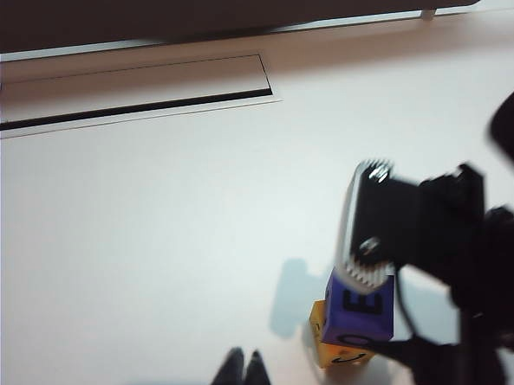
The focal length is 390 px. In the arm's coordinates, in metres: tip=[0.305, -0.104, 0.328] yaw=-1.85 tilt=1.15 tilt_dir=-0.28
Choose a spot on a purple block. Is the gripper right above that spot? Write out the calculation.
Purple block: pixel (357, 317)
Spot straight below the gripper: below the picture
Offset right in the picture: about 0.070 m
Offset up in the picture: about 0.092 m
Picture right, in the arm's axes = (cos(yaw), sin(yaw)) = (cos(-1.85), sin(-1.85)) = (-0.276, -0.961)
Picture up, in the arm's axes = (-sin(yaw), cos(yaw)) = (0.961, -0.276)
Move = offset right * picture right + offset up * picture up = 0.070 * (-0.276, -0.961) + 0.092 * (0.961, -0.276) = (0.069, -0.093) m
Target = tip + move = (0.305, -0.104) + (0.069, -0.093) = (0.374, -0.197) m
Length of the move = sqrt(0.069^2 + (-0.093)^2) = 0.116 m
Lined up (within 0.02 m)? 0.116 >= 0.02, so no
